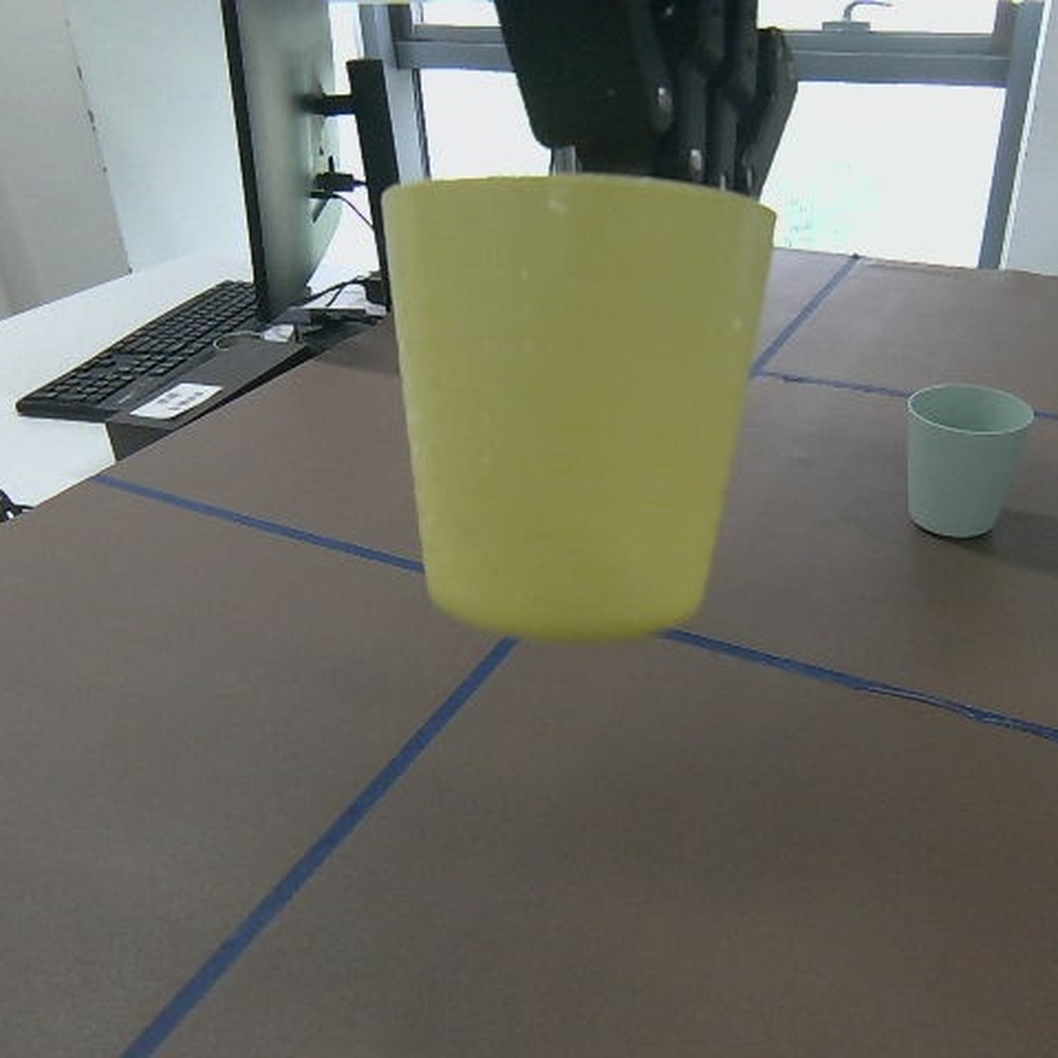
Operator: If the photo were rotated 180 degrees, would the green cup at x=968, y=430 be to the left or right of the yellow cup at x=576, y=314?
Robot: left
Operator: If the only one of the yellow cup at x=576, y=314 and the green cup at x=968, y=430 left unmoved is the one nearest the lens, is the yellow cup at x=576, y=314 left unmoved?
Robot: yes
Operator: Mirror the photo across its vertical centre line. From the yellow cup at x=576, y=314, which way is the green cup at x=968, y=430 now, left or right?
Robot: left
Operator: Suppose a leash fixed at the camera lets a toy go as far as the green cup at x=968, y=430 at most. Could the toy get to the yellow cup at x=576, y=314?
Robot: yes
